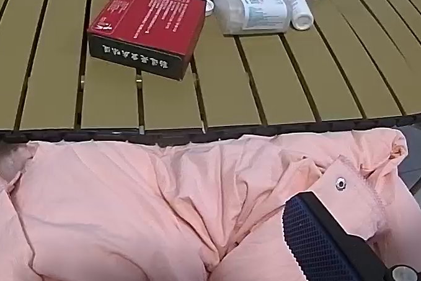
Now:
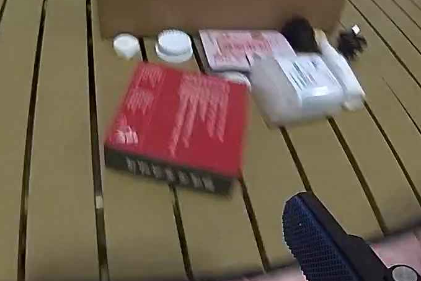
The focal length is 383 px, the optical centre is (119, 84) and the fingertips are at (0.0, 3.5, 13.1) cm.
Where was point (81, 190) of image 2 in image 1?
[69, 73]
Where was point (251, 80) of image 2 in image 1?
[213, 2]
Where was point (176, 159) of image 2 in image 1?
[137, 41]
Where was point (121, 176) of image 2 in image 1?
[100, 62]
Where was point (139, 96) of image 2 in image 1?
[118, 3]
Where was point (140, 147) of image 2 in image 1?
[111, 34]
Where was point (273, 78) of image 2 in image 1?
out of view
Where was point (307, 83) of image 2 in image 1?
[255, 1]
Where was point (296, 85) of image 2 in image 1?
[244, 2]
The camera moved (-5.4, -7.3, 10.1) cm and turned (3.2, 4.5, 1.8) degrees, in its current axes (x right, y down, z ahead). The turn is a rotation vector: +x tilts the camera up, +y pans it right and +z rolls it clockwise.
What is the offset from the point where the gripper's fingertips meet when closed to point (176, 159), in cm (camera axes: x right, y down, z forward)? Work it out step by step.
In image 1: (137, 41)
Lens distortion: small
Corrected for the turn = (137, 41) rotated by (-3.2, -4.5, -1.8) degrees = (106, 63)
Parallax in y = 63 − 159 = -96 px
Pixels from centre = 63 − 84 = -21 px
Depth = (focal length × move down − pixels from centre × move ahead) ÷ parallax = (383 × (-7.3) − (-21) × 10.1) ÷ (-96) = (-2795.9 − (-212.1)) ÷ (-96) = -2583.8 ÷ (-96) = 26.9 cm
Right of the camera = (x − centre x) × depth ÷ focal length = (176 − 119) × 26.9 ÷ 383 = 4.0 cm
Down from the camera = (y − centre y) × depth ÷ focal length = (159 − 84) × 26.9 ÷ 383 = 5.3 cm
Offset = (right, down, depth) − fingertips = (4.0, 5.3, 26.9) − (0.0, 3.5, 13.1) = (4.0, 1.8, 13.8) cm
Is that point where the fingertips would close? no
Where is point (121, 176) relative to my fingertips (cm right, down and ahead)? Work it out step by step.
In image 1: (100, 62)
Lens distortion: small
Corrected for the turn = (100, 62) rotated by (-3.2, -4.5, -1.8) degrees = (69, 84)
Parallax in y = 84 − 176 = -92 px
Pixels from centre = 84 − 84 = 0 px
Depth = (focal length × move down − pixels from centre × move ahead) ÷ parallax = (383 × (-7.3) − 0 × 10.1) ÷ (-92) = (-2795.9 − 0) ÷ (-92) = -2795.9 ÷ (-92) = 30.4 cm
Right of the camera ≈ 0.1 cm
Down from the camera ≈ 7.5 cm
Offset = (right, down, depth) − fingertips = (0.1, 7.5, 30.4) − (0.0, 3.5, 13.1) = (0.1, 4.0, 17.3) cm
Is that point where the fingertips would close? no
